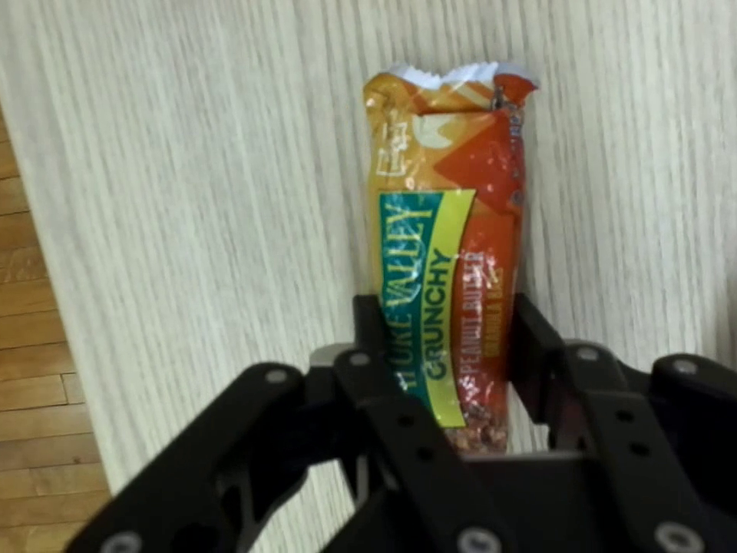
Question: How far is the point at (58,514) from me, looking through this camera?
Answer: 103.4 centimeters.

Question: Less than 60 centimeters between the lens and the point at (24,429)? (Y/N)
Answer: N.

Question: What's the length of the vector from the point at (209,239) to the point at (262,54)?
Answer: 5.9 centimeters.

